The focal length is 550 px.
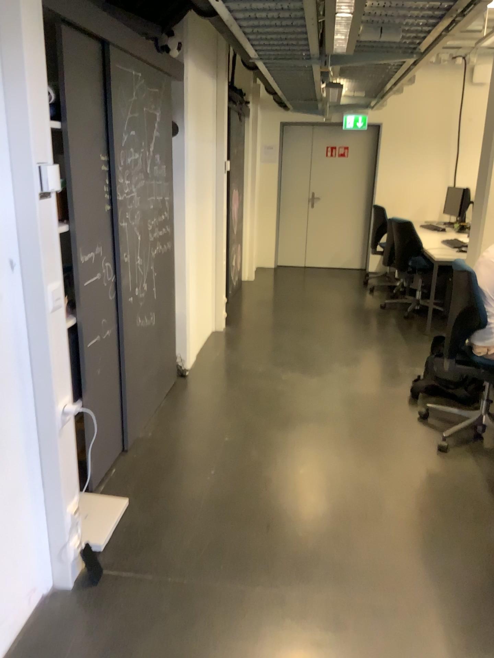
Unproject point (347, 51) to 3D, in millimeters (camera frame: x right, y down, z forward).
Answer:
(528, -1408, 2861)

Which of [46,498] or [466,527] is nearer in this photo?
[46,498]

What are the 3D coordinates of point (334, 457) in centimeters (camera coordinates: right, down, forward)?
(48, 73, 297)

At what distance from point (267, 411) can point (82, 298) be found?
61.8 inches

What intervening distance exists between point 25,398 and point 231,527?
1.10m

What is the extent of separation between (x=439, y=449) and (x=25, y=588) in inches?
86.5

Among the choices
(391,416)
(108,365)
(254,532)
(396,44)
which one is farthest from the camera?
(391,416)

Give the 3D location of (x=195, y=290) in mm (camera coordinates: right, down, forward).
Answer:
(-396, -246, 4316)

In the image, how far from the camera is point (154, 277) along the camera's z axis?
3.31 metres

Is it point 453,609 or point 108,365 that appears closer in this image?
point 453,609

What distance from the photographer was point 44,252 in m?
1.70

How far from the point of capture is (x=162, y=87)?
3195mm

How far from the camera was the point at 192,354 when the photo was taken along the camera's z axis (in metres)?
4.30

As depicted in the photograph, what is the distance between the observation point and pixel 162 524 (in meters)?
2.39

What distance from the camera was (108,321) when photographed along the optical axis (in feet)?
8.66

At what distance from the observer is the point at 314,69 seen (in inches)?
130

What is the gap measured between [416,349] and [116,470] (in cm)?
295

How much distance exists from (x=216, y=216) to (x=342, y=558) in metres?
3.39

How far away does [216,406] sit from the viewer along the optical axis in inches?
140

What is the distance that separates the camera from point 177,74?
3432 mm

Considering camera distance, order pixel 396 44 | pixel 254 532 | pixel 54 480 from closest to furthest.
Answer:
pixel 54 480 < pixel 254 532 < pixel 396 44

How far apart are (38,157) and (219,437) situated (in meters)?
1.97

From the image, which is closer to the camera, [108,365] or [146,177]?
[108,365]
